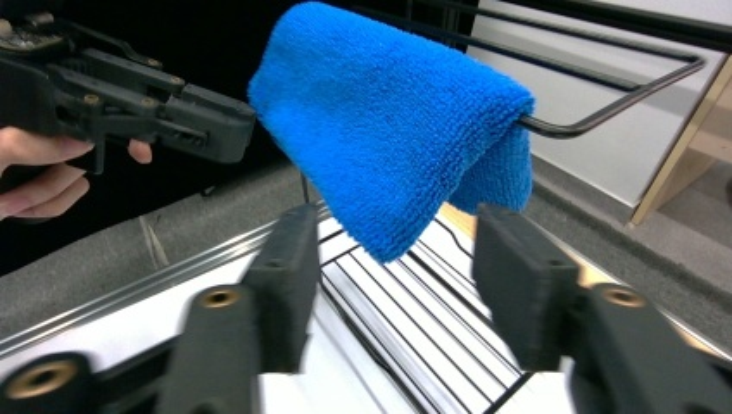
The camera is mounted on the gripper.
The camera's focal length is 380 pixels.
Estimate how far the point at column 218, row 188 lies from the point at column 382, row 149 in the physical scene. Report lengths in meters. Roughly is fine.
1.51 metres or so.
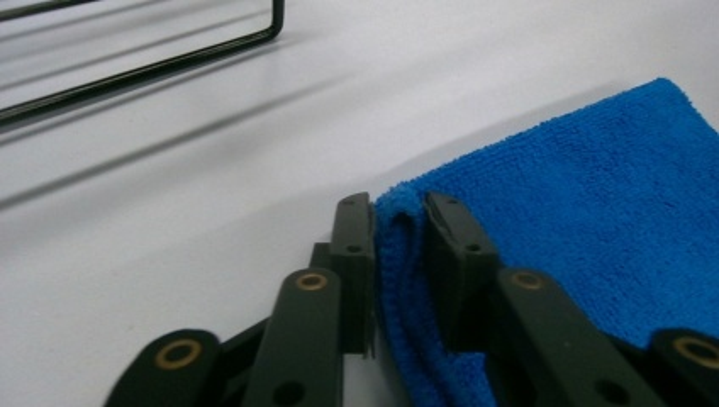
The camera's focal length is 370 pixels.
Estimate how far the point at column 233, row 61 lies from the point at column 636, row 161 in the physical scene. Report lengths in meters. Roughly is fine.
0.14 metres or so.
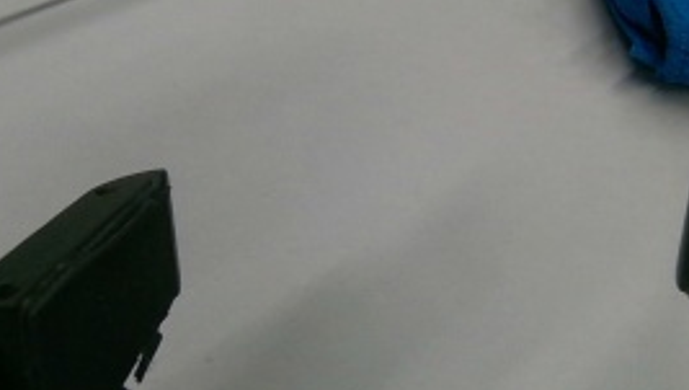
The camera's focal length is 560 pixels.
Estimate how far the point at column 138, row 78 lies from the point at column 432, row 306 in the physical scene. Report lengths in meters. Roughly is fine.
0.11 metres or so.
